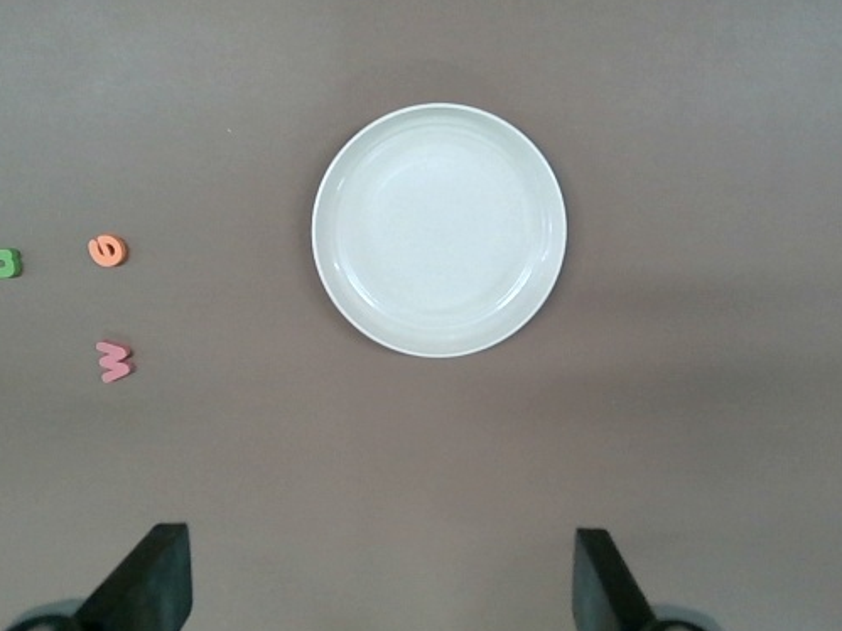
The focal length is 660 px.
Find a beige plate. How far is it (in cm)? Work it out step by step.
Pixel: (439, 230)
Opposite edges: (311, 231), (567, 231)
Size in the image = 567 - 311 = 256 px
True size ~ 20.0 cm
Distance from the camera = focal length * true size / size in the image = 660 * 20.0 / 256 = 51.6 cm
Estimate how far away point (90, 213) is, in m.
0.522
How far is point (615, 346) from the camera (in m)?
0.559
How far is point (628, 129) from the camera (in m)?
0.517
